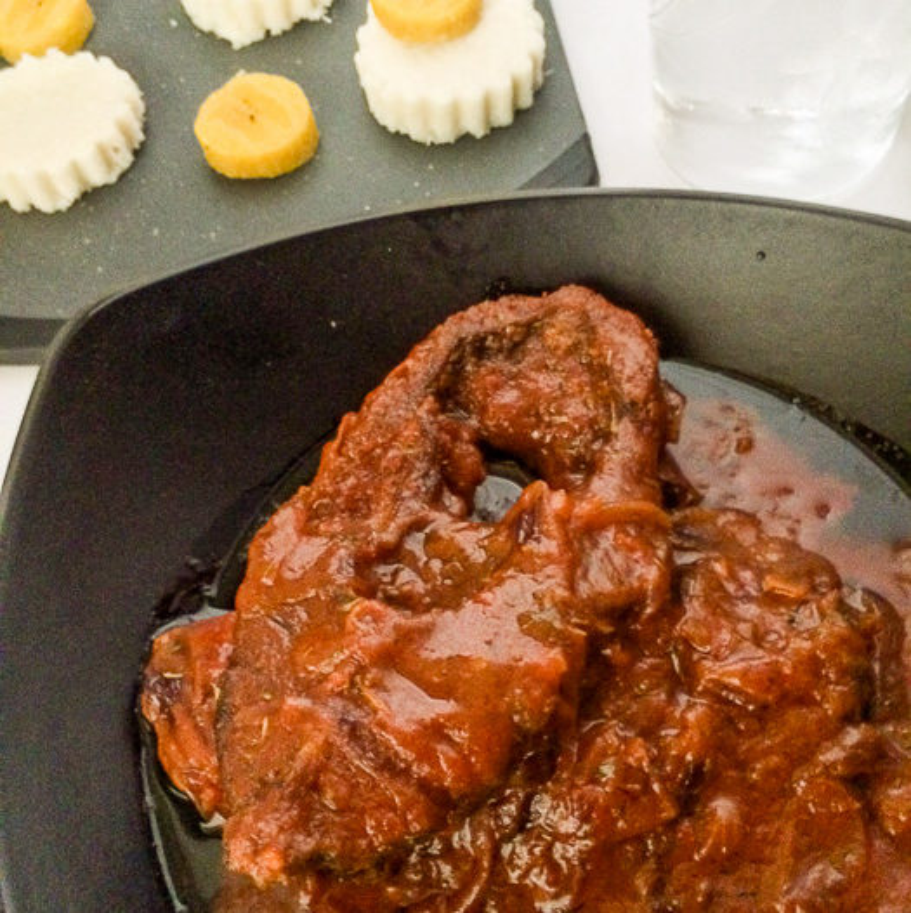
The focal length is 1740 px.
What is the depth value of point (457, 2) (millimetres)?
453 millimeters.
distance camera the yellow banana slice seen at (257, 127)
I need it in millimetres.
460 millimeters.
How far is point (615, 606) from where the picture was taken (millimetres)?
324 millimeters.
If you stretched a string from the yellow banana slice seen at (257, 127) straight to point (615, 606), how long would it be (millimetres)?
196 millimeters.
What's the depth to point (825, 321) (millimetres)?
365 millimeters.
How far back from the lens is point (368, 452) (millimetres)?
347 millimeters.
